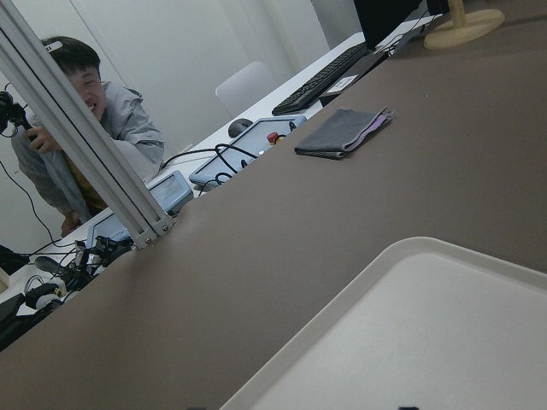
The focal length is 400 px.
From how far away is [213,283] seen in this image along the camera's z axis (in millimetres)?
479

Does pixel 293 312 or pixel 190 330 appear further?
pixel 190 330

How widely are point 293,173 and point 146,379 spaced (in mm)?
357

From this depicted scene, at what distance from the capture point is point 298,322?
0.37m

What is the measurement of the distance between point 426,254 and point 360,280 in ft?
0.21

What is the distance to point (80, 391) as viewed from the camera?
0.43 meters

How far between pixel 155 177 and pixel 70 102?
781mm

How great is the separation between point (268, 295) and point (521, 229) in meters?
0.24

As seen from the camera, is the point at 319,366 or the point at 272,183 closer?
the point at 319,366

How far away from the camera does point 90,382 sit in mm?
431

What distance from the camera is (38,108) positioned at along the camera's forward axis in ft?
1.73

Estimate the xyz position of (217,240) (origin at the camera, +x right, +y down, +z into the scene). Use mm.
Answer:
(-80, 47, 560)

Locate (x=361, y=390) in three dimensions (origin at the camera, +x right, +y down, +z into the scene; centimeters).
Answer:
(6.2, 13.1, 28.4)

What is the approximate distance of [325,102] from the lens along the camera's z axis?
99.2 centimetres

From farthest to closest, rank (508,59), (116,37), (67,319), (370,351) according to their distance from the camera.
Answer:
(116,37), (508,59), (67,319), (370,351)

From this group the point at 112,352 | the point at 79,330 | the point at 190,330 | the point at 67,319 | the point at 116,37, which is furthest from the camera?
the point at 116,37

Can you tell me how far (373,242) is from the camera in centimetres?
41.1

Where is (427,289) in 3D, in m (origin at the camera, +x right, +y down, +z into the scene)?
(0.128, 0.068, 0.331)

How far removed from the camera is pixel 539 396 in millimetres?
232

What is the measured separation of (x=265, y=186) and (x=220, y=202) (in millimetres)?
84

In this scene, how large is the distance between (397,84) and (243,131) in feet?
1.91

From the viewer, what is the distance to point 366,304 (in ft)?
1.13

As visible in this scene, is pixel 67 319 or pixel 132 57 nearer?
pixel 67 319
